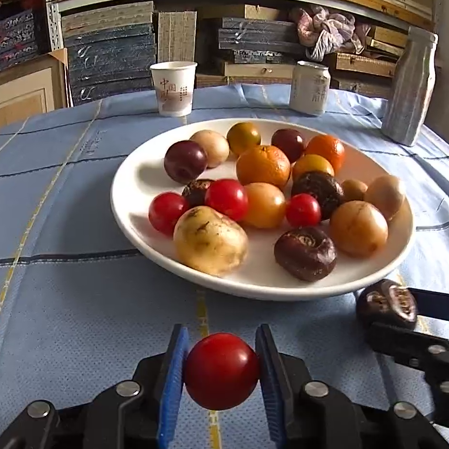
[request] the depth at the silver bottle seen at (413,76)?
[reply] 325 mm from the camera.
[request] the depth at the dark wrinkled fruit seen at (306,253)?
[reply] 181 mm from the camera.
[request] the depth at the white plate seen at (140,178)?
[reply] 250 mm from the camera.
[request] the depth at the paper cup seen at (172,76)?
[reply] 371 mm from the camera.
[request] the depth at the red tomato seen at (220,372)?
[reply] 98 mm from the camera.
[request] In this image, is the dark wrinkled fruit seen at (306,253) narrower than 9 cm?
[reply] yes
